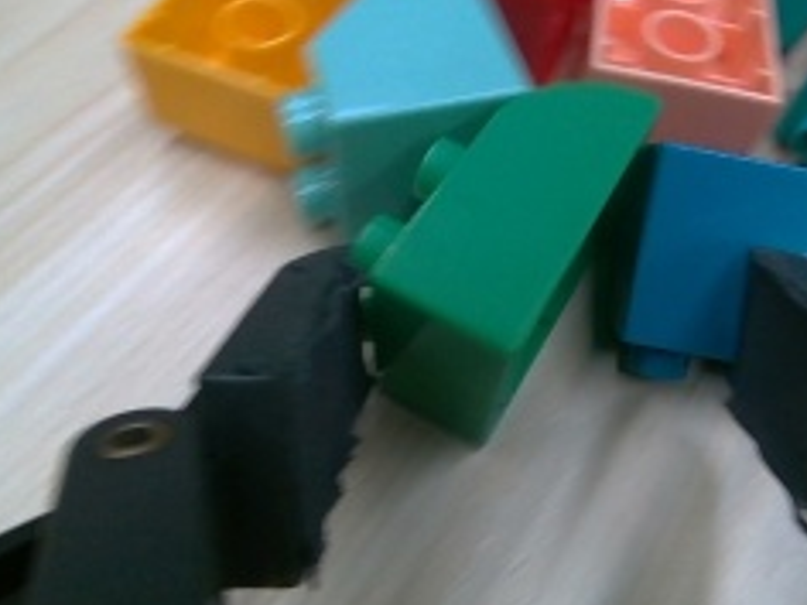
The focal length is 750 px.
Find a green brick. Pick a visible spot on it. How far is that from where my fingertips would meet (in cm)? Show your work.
Where the fingertips would meet: pixel (552, 316), depth ~ 11.4 cm
Green brick: pixel (477, 268), depth ~ 8.6 cm
Ahead = object depth - fingertip depth = 8.6 - 11.4 = -2.8 cm
Right of the fingertips ~ -1.1 cm
Down from the fingertips ~ -0.7 cm
Total distance = sqrt(ahead**2 + right**2 + down**2) = sqrt((-2.8)**2 + (-1.1)**2 + (-0.7)**2) = 3.1 cm
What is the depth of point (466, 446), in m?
0.111
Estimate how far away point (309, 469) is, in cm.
6.9
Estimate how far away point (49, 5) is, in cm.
15.0
